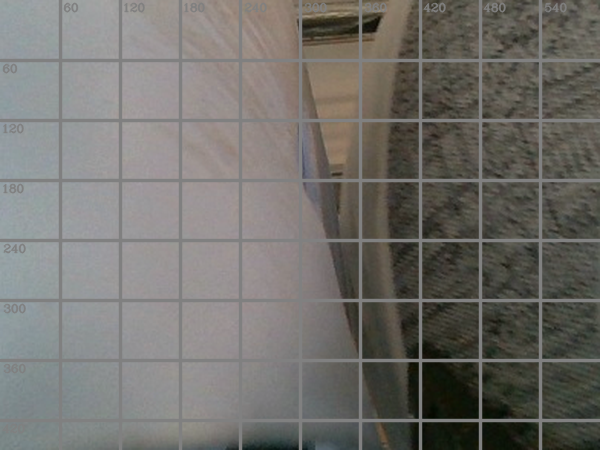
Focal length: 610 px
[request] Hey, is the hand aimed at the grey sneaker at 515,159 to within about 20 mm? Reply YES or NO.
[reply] NO
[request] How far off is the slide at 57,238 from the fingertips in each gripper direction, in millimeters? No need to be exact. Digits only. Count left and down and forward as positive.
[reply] (36, -36, -19)
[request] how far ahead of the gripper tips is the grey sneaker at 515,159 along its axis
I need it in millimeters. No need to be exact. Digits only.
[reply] 11
